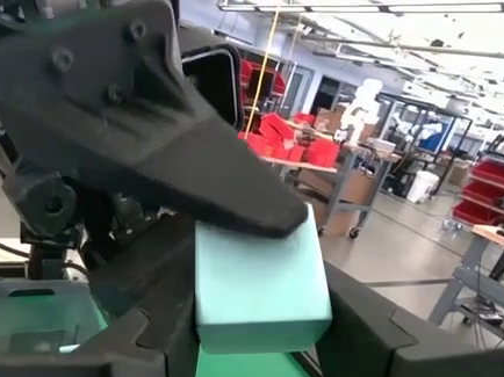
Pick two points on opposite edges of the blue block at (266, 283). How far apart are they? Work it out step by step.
Real span ~ 2.9 cm
Edge pixels: (197, 295), (324, 275)
Span in pixels = sqrt((324 - 197)**2 + (295 - 275)**2) = 129 px
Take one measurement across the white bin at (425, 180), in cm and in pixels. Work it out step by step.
Real span ~ 48.5 cm
Edge pixels: (417, 202), (429, 172)
Span in pixels = sqrt((429 - 417)**2 + (202 - 172)**2) = 32 px
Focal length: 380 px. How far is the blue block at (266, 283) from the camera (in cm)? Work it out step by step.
Depth = focal length * real span / span in pixels = 380 * 2.9 / 129 = 8.5 cm
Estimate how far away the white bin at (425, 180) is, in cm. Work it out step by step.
Depth = focal length * real span / span in pixels = 380 * 48.5 / 32 = 575.9 cm
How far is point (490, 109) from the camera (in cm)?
494.9
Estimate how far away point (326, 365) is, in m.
0.085
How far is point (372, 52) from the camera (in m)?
5.045
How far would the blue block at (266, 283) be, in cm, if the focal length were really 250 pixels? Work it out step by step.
Depth = focal length * real span / span in pixels = 250 * 2.9 / 129 = 5.6 cm
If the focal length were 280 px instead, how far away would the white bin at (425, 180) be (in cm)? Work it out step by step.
Depth = focal length * real span / span in pixels = 280 * 48.5 / 32 = 424.4 cm
